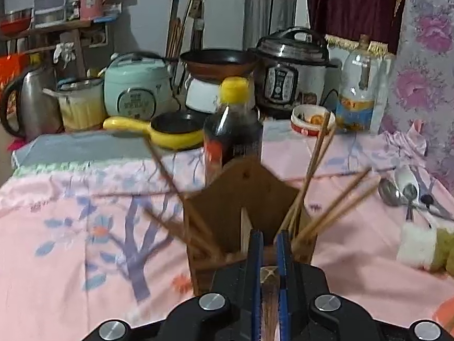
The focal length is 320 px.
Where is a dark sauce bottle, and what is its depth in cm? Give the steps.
Pixel: (234, 127)
Edge pixels: (203, 130), (262, 128)
Apparent span = sqrt((262 - 203)^2 + (130 - 128)^2) = 59 px
Real span ≈ 7.2 cm
Distance from the camera = focal length * real span / apparent span = 320 * 7.2 / 59 = 39.1 cm
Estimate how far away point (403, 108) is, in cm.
80.8
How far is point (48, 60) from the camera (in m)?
1.628
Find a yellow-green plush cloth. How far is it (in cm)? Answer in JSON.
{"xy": [450, 249], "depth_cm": 43.3}
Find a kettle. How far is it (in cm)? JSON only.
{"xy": [27, 103], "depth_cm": 76.9}
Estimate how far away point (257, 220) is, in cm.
38.3
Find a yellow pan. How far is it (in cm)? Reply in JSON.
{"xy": [163, 134], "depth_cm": 74.6}
